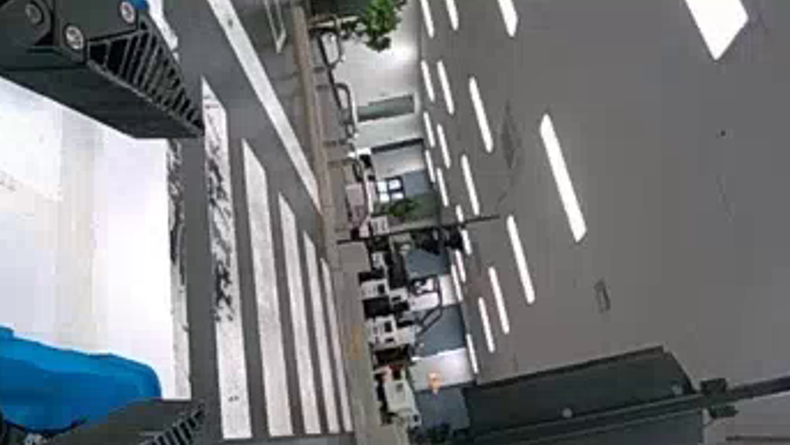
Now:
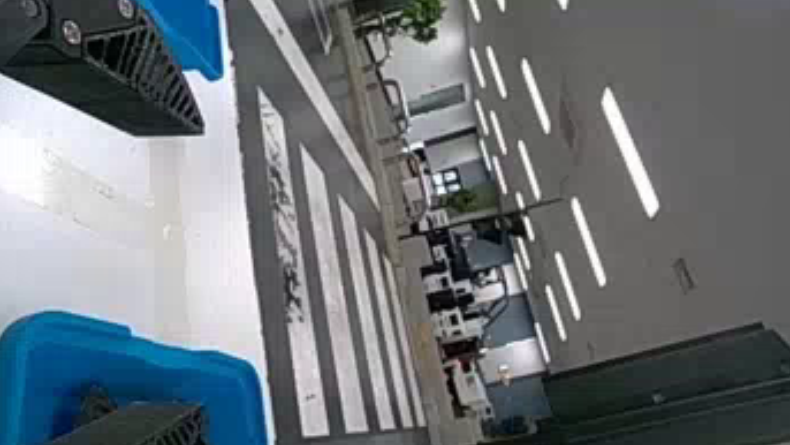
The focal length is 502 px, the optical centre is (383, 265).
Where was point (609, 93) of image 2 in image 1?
[547, 119]
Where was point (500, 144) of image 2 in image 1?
[445, 157]
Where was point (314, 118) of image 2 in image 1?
[260, 115]
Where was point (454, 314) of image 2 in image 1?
[389, 321]
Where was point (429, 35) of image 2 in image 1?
[382, 44]
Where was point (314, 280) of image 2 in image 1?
[247, 279]
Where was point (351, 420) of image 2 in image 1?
[275, 423]
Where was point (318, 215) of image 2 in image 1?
[256, 214]
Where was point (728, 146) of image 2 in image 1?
[648, 180]
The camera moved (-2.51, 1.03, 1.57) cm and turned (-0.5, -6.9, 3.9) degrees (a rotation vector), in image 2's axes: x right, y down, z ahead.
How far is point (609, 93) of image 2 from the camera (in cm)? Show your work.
Match in image 1: (547, 119)
Lens distortion: small
Without the rotation = (547, 119) rotated by (0.5, 6.9, -3.9) degrees = (606, 94)
Disparity in x = 606 - 609 = -3 px, too small to triangulate
Estimated depth ≈ 460.5 cm
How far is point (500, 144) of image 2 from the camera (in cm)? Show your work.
Match in image 1: (445, 157)
Lens distortion: small
Without the rotation = (445, 157) rotated by (0.5, 6.9, -3.9) degrees = (500, 144)
Disparity in x = 500 - 500 = 0 px, too small to triangulate
Estimated depth ≈ 782.1 cm
